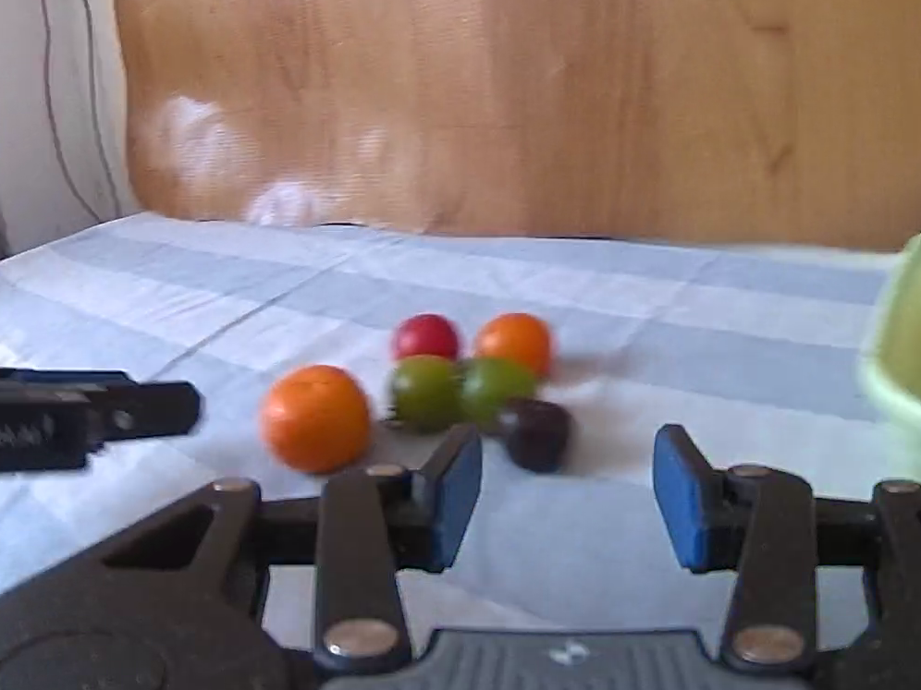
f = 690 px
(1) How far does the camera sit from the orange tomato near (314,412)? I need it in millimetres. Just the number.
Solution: 221
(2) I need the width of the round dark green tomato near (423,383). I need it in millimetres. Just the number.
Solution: 27
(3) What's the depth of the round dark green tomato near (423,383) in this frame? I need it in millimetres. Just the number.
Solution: 246
